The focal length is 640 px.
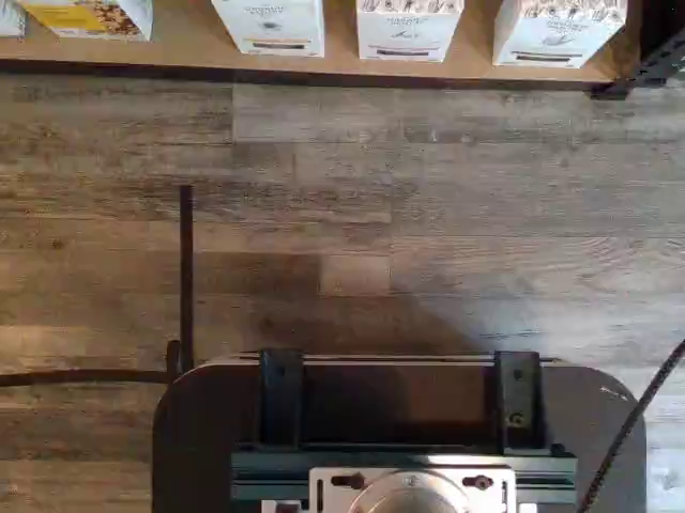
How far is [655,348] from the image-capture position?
39.16 inches

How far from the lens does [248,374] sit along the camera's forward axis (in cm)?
66.2

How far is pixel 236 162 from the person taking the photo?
1.004m

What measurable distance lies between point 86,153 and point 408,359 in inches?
24.96

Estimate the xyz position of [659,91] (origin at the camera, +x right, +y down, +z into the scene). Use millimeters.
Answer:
(468, -269, 987)

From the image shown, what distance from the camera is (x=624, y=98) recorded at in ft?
3.231

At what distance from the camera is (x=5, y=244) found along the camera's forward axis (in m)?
1.016

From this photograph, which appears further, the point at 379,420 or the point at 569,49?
the point at 569,49

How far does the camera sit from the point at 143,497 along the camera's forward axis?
1.020 metres

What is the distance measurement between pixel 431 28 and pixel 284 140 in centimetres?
30.7

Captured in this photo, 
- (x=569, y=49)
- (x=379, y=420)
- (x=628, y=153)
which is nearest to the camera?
(x=379, y=420)

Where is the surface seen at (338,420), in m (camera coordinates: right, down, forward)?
(-0.013, 0.156, 0.662)

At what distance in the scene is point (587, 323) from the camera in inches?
39.11

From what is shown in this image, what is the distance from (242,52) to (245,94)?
0.290 feet

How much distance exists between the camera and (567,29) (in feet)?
2.526

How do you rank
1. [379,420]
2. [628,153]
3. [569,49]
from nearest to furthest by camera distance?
[379,420], [569,49], [628,153]

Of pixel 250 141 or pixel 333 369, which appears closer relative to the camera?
pixel 333 369

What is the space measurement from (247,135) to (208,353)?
1.135ft

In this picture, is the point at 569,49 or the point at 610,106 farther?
the point at 610,106

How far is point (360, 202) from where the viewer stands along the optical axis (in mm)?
999

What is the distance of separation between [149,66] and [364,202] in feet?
1.225

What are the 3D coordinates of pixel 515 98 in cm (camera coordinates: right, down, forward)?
(25.1, -26.0, 99.5)

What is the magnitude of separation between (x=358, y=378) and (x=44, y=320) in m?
0.604
